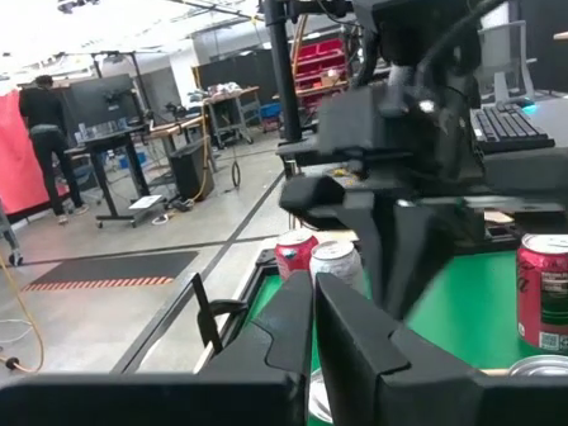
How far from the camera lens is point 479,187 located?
0.222 meters

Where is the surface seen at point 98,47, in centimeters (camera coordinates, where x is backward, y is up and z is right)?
(-524.0, 213.8, -240.4)

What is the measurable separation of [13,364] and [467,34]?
8.995 feet

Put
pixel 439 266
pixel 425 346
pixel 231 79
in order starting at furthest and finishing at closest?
pixel 231 79 → pixel 439 266 → pixel 425 346

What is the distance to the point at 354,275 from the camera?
0.515m

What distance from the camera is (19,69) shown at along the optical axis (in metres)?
5.087

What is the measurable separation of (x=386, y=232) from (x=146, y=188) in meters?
4.755

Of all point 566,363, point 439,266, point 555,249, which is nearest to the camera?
point 439,266

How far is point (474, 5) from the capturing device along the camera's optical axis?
25.7cm

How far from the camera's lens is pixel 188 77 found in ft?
18.369

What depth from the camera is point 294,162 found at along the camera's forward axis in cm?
117.6

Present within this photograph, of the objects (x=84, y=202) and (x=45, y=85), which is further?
(x=84, y=202)

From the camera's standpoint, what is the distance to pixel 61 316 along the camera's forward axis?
2.717 metres

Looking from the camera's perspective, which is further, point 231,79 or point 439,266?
point 231,79

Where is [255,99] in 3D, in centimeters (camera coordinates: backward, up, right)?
(-572.7, 157.8, -40.2)

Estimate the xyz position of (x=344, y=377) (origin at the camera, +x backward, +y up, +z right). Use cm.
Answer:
(-7.5, -3.0, 1.1)

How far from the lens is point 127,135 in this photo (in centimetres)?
410.9

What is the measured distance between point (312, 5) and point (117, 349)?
1973mm

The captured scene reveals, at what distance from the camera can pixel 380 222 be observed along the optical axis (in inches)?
10.15

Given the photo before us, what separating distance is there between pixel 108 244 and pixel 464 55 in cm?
406.4

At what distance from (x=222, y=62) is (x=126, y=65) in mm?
1270

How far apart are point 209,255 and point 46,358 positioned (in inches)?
49.58

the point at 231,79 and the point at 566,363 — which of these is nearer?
the point at 566,363
